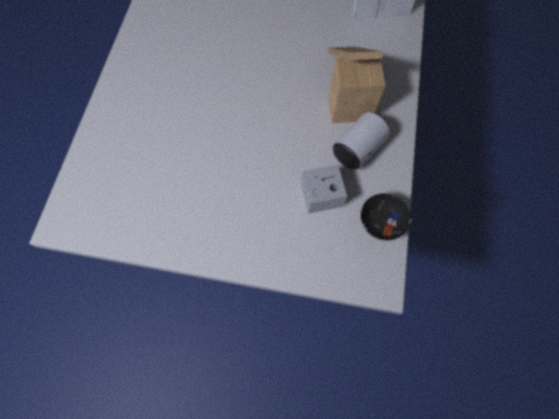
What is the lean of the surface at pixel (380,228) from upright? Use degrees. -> 89
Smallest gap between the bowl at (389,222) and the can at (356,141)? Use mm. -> 69
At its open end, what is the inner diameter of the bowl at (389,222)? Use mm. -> 97
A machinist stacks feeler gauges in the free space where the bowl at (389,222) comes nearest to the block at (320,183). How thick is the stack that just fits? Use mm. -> 35
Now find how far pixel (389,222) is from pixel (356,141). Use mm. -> 180
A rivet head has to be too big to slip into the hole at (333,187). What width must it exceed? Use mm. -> 18
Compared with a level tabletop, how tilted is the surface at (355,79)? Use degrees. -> 0
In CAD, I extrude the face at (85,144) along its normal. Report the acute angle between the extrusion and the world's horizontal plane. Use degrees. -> 90
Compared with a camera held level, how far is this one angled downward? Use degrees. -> 69
